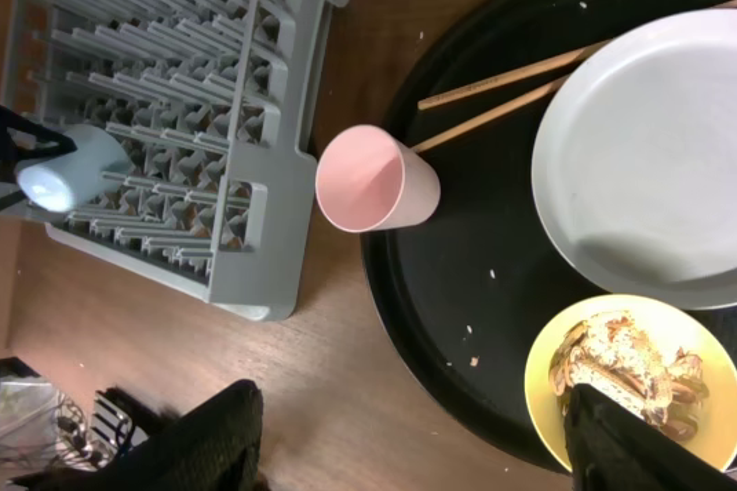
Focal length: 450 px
1. If the robot kept only the right half of the image, would the part of the bowl at (672, 327) still be visible?
Yes
2. Turning the photo upside down by flipping it top to bottom, on which side would the bowl at (672, 327) appear, left or right?
Right
3. Where should a text box go to avoid covering the plate at (694, 168), left or right?
Left
